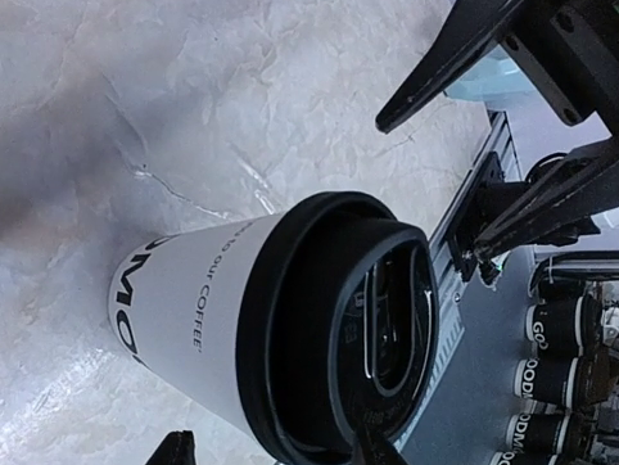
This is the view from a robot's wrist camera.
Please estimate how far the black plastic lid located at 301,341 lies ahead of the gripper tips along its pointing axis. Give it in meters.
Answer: 0.021 meters
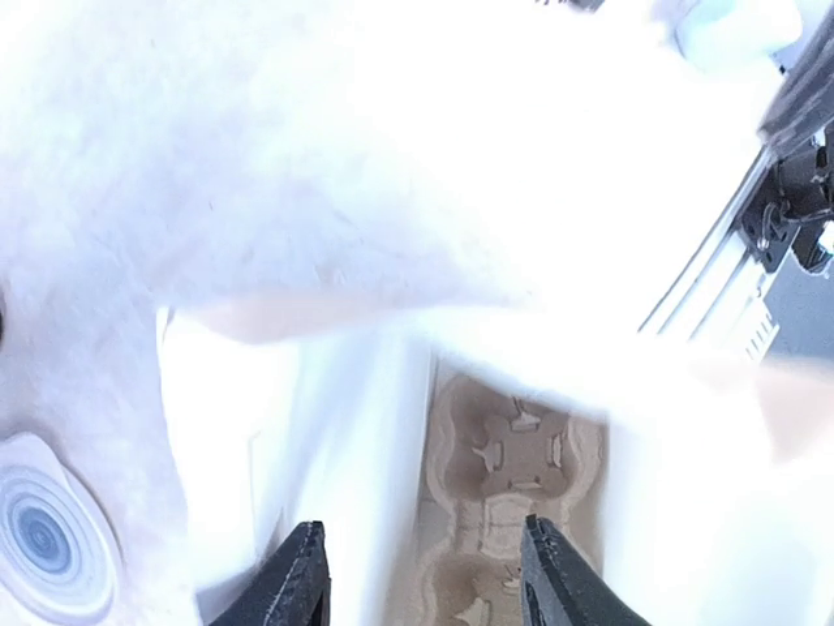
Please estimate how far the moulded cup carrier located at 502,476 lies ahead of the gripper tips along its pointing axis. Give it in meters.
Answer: 0.175 meters
